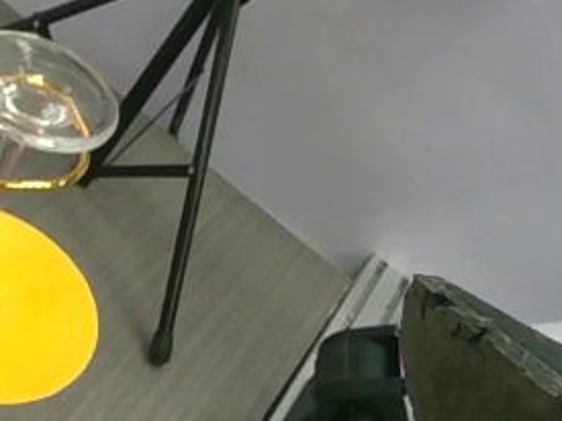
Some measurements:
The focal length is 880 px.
Query: From where this photo was taken, how far away is point (x=166, y=191)? Answer in cm.
Result: 88.2 centimetres.
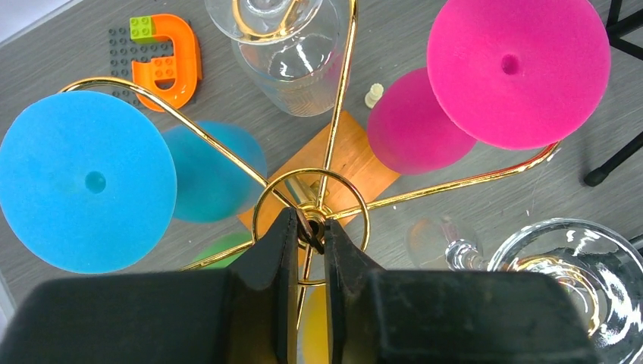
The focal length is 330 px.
Query: From where this photo was taken, how far away is point (x=50, y=133)? Answer in cm.
Result: 13.4 centimetres.
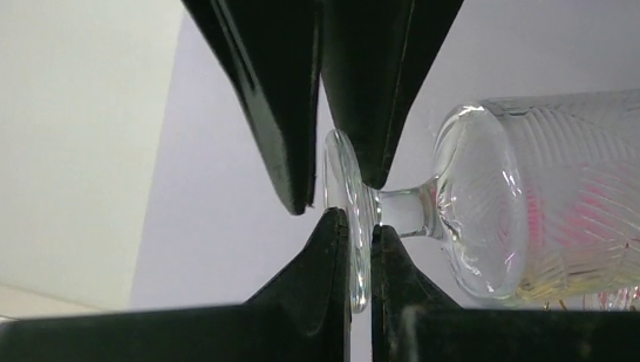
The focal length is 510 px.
Query: From where this photo was taken, how far away is point (x=365, y=1)? Answer in cm.
Result: 13.2 centimetres.
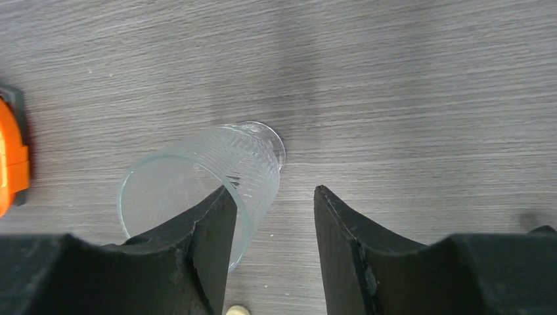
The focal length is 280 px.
Query: From where this photo was taken, how far away is point (x=84, y=207)? Answer in cm.
Result: 29.6 centimetres.
